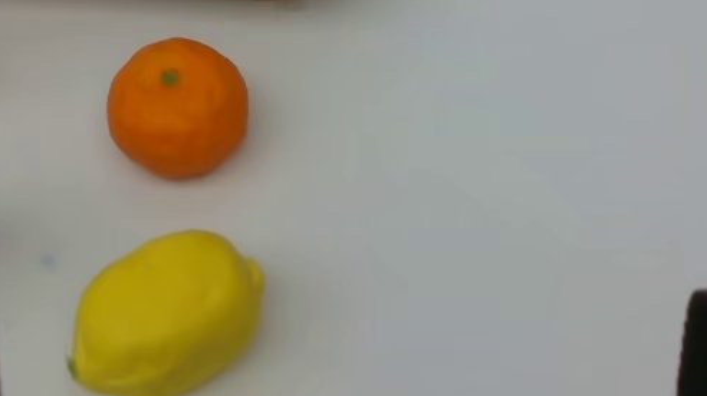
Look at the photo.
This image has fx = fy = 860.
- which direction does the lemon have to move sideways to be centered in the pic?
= right
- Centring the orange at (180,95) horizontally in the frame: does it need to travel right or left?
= right
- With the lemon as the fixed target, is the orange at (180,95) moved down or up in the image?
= down
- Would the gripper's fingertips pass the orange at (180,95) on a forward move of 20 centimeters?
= no
